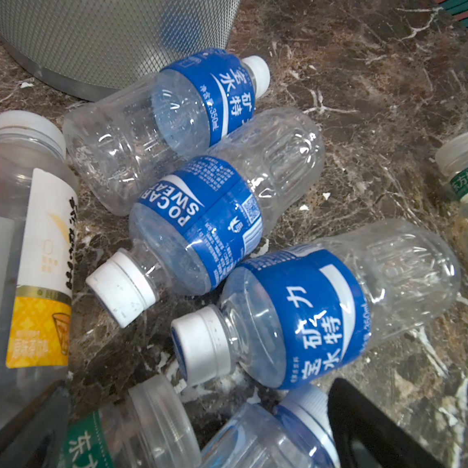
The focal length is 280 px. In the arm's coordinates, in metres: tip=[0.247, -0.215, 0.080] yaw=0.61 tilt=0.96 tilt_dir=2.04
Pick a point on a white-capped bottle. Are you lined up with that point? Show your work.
White-capped bottle: pixel (135, 135)
Where the gripper would land if lowered straight down: (182, 394)
Error right in the image ≈ -0.031 m
Error up in the image ≈ 0.117 m
Image right, in the arm's axes = (cos(yaw), sin(yaw)) = (cos(0.61), sin(0.61)) = (0.820, 0.573)
Image up, in the arm's axes = (-sin(yaw), cos(yaw)) = (-0.573, 0.820)
Move = error right * image right + error up * image up = -0.031 * (0.820, 0.573) + 0.117 * (-0.573, 0.820) = (-0.092, 0.078) m
Target = tip + move = (0.247, -0.215) + (-0.092, 0.078) = (0.155, -0.137) m
Distance to move = sqrt((-0.092)^2 + 0.078^2) = 0.121 m
Lined up (within 0.02 m)? 0.121 >= 0.02, so no
